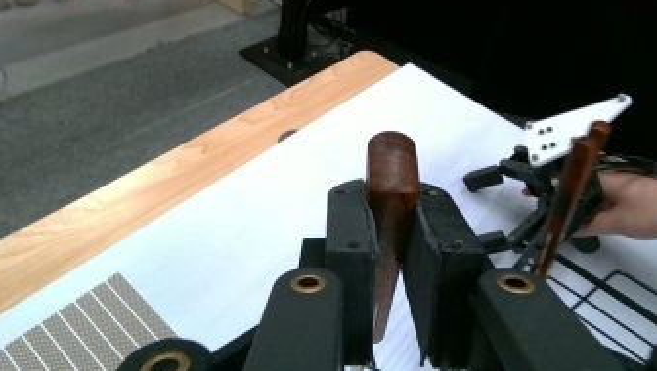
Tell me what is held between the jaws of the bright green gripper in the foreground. The gripper in the foreground is black, not green, and it holds a brown wooden object.
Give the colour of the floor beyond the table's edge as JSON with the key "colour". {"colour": "grey"}
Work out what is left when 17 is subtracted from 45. 28
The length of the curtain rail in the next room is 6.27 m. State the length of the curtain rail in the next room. 6.27 m
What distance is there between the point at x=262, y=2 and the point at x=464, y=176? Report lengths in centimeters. 191.4 centimetres
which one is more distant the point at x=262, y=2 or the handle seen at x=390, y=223 The point at x=262, y=2
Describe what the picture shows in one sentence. A black gripper holds a brown wooden object above a table covered with white paper, while a hand and another gripper with a similar brown object are at the right.
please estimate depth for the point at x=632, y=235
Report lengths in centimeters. 36.6 centimetres
